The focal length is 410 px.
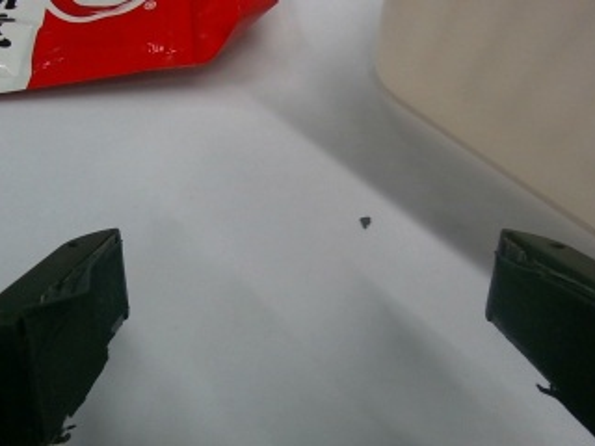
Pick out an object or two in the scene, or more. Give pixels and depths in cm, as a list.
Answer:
- white bin (527,103): 12.4 cm

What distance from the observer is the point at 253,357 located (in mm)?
117

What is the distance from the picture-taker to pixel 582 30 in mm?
101

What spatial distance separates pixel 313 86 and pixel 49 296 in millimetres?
136

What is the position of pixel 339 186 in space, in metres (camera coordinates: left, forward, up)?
(-0.015, 0.147, 0.013)

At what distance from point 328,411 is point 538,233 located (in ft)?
0.315

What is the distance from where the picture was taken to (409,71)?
0.148 m

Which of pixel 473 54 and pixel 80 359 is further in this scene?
pixel 473 54

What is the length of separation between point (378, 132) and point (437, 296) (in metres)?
0.067

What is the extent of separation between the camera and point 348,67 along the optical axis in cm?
17.6

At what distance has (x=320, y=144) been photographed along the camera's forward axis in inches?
6.13

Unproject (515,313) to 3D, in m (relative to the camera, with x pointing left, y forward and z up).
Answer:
(-0.044, 0.084, -0.018)

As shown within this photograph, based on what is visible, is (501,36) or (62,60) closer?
(501,36)

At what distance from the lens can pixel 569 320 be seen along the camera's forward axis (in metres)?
0.072

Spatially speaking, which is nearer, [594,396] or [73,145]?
[594,396]

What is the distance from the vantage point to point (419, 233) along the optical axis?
0.142 m

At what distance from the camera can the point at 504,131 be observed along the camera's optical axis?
0.137 metres

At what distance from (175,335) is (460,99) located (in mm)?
120
